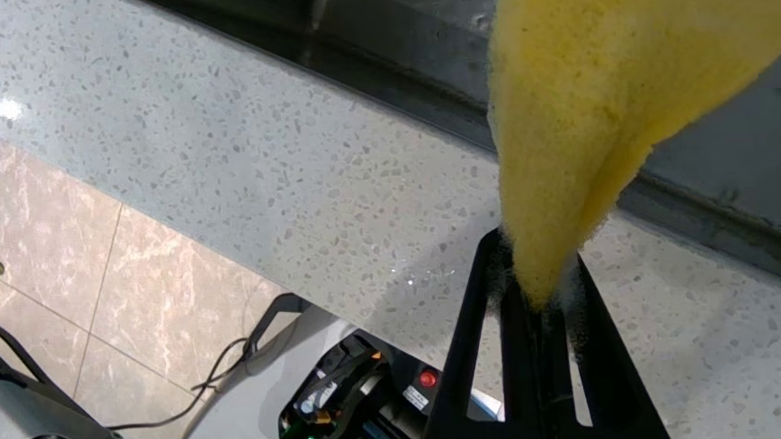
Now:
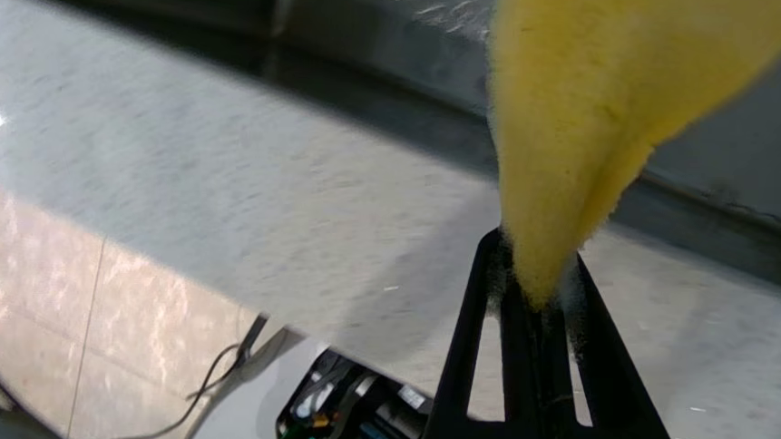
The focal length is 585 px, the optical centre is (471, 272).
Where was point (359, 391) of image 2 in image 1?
[364, 390]
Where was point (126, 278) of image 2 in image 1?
[135, 269]
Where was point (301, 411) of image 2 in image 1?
[305, 407]
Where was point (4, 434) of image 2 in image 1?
[32, 405]
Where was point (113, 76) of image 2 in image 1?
[170, 59]
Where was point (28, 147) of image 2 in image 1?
[81, 124]
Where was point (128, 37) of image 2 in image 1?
[187, 23]
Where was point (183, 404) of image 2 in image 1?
[186, 396]
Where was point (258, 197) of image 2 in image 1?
[304, 181]
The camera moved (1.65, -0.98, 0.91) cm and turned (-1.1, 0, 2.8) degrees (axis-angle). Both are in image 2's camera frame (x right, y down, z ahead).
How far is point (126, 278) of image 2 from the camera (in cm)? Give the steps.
Same point in image 1: (135, 269)
Lens distortion: small
With the camera's turn undone = (135, 269) rotated by (1.1, 0, -2.8) degrees = (135, 274)
Disparity in x = 135 - 126 = 9 px, too small to triangulate
Estimated depth ≈ 145.4 cm
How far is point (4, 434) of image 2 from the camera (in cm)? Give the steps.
Same point in image 1: (32, 405)
Lens distortion: too large to triangulate
Estimated depth ≈ 37.1 cm
